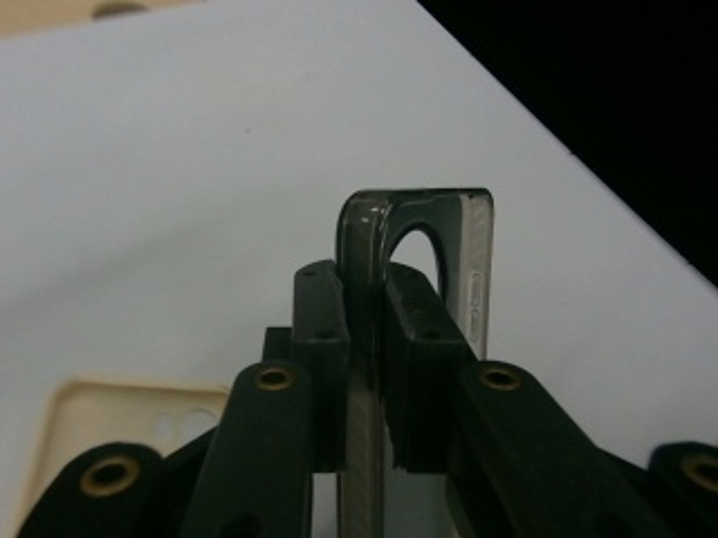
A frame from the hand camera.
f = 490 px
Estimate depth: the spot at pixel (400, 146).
The photo places the spot at pixel (400, 146) at a depth of 346 mm.
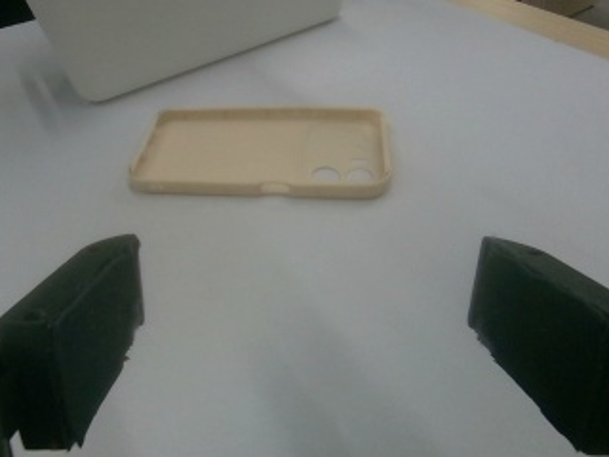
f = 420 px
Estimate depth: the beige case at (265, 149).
The photo places the beige case at (265, 149) at a depth of 287 mm.
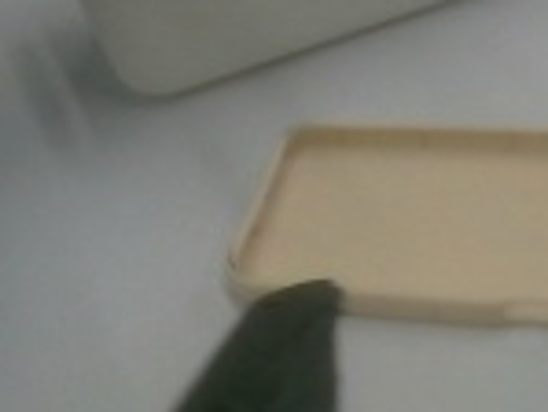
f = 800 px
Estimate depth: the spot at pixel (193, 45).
The photo places the spot at pixel (193, 45) at a depth of 337 mm.
